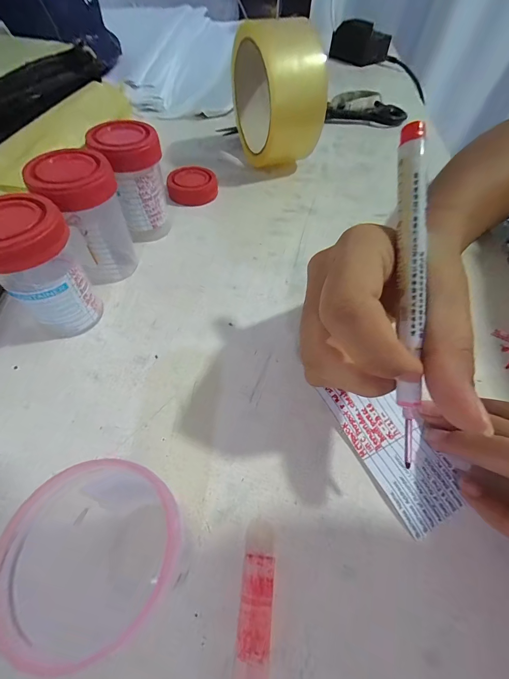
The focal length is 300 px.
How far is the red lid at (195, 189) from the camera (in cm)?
26.4
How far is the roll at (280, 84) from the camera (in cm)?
27.8
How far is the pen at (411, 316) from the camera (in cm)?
11.3
